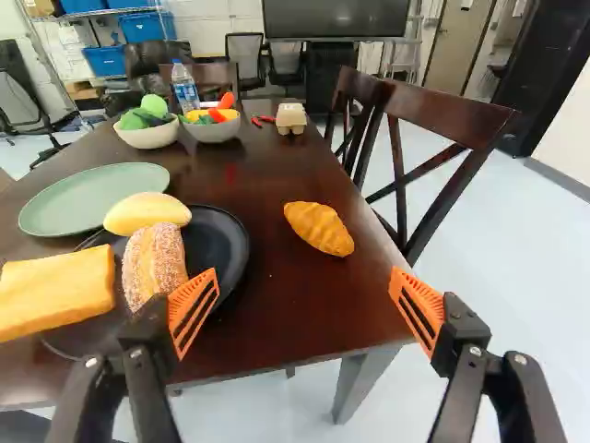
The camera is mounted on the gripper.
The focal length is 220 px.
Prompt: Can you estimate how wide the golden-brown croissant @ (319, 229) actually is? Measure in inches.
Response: Maybe 2.5 in.

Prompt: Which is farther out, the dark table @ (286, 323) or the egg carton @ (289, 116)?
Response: That's the egg carton.

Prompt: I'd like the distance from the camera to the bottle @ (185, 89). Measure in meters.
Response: The bottle @ (185, 89) sits about 0.670 m away.

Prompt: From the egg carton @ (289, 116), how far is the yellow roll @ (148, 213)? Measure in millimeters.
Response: It's about 518 mm.

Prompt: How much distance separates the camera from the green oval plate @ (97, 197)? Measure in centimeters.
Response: It's 45.2 cm away.

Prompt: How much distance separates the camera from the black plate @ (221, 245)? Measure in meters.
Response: I'd say 0.336 m.

